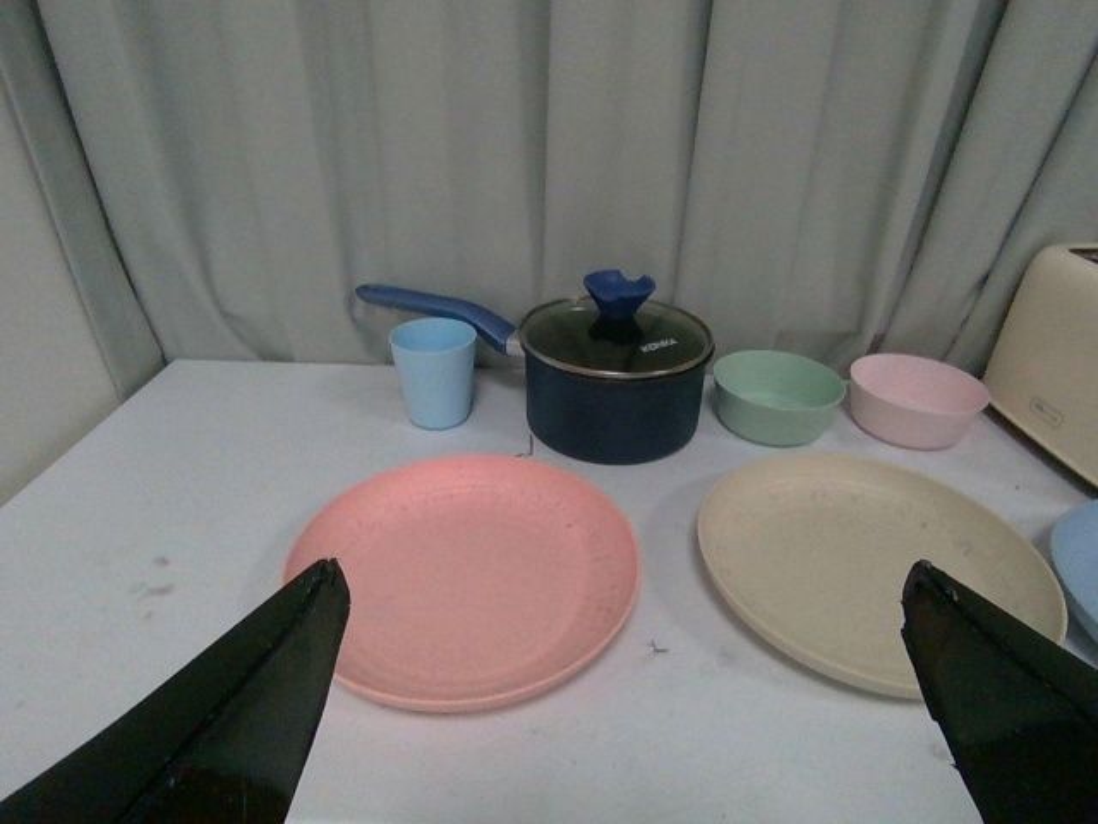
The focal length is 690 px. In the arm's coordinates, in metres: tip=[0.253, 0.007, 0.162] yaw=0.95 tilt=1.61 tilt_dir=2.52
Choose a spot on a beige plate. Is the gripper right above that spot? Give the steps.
Beige plate: at (814, 536)
Where the gripper would land: below the picture
Gap right in the picture ≈ 0.195 m
Gap up in the picture ≈ 0.321 m
Picture right, in the arm's axes = (cos(yaw), sin(yaw)) = (cos(0.95), sin(0.95)) = (0.582, 0.813)
Picture up, in the arm's axes = (-sin(yaw), cos(yaw)) = (-0.813, 0.582)
Move = gap right * picture right + gap up * picture up = 0.195 * (0.582, 0.813) + 0.321 * (-0.813, 0.582) = (-0.147, 0.345) m
New position = tip + move = (0.253, 0.007) + (-0.147, 0.345) = (0.106, 0.352) m
Length of the move = sqrt((-0.147)^2 + 0.345^2) = 0.375 m
Lined up (within 0.02 m)? 0.375 >= 0.02, so no
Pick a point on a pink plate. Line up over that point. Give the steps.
Pink plate: at (489, 565)
Where the gripper would land: below the picture
Gap right in the picture ≈ -0.039 m
Gap up in the picture ≈ 0.290 m
Picture right, in the arm's axes = (cos(yaw), sin(yaw)) = (cos(0.95), sin(0.95)) = (0.582, 0.813)
Picture up, in the arm's axes = (-sin(yaw), cos(yaw)) = (-0.813, 0.582)
Move = gap right * picture right + gap up * picture up = -0.039 * (0.582, 0.813) + 0.290 * (-0.813, 0.582) = (-0.258, 0.137) m
New position = tip + move = (0.253, 0.007) + (-0.258, 0.137) = (-0.005, 0.144) m
Length of the move = sqrt((-0.258)^2 + 0.137^2) = 0.292 m
Lined up already (within 0.02 m)? 0.292 >= 0.02, so no
